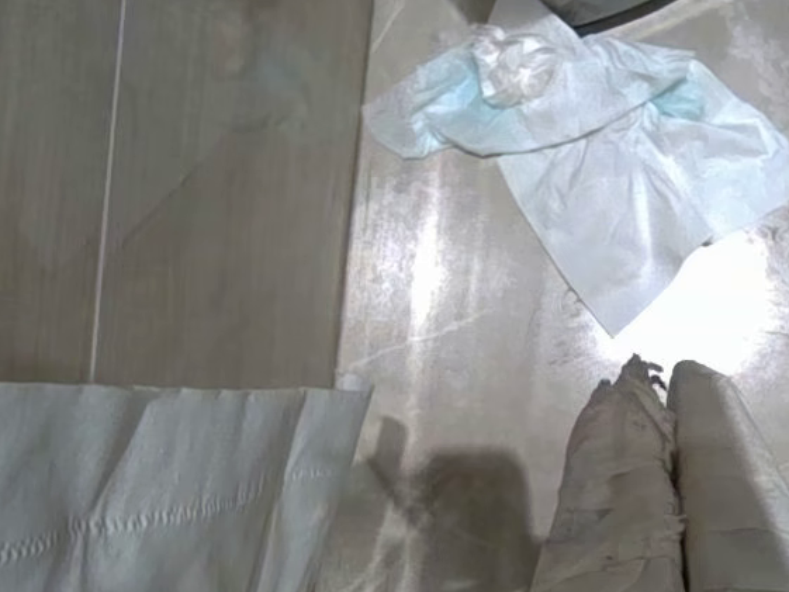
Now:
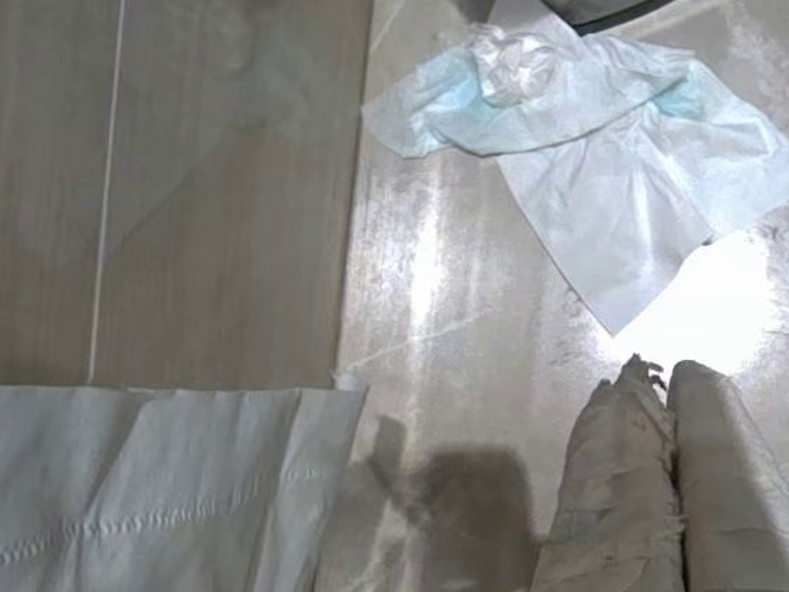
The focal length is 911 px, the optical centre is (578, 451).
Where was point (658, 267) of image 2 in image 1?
[658, 268]
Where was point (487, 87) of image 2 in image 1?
[487, 88]
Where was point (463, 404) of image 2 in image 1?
[462, 404]
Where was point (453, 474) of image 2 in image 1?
[453, 475]
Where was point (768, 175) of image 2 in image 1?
[768, 175]
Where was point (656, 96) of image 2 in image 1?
[655, 97]
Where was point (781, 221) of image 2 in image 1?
[780, 222]
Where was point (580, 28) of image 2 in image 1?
[580, 29]
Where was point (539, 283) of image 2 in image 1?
[539, 283]
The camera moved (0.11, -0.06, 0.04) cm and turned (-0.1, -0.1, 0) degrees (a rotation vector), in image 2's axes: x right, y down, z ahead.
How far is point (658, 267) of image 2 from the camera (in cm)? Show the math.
Match in image 1: (658, 268)
Lens distortion: small
Without the rotation = (658, 268) rotated by (0.1, 0.1, 0) degrees = (660, 266)
Shift in x = 660 - 658 = 2 px, too small to triangulate
Estimated depth ~ 57.8 cm
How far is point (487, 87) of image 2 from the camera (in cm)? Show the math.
Match in image 1: (487, 88)
Lens distortion: small
Without the rotation = (487, 88) rotated by (0.1, 0.1, 0) degrees = (489, 86)
Shift in x = 489 - 487 = 2 px, too small to triangulate
Estimated depth ~ 56.6 cm
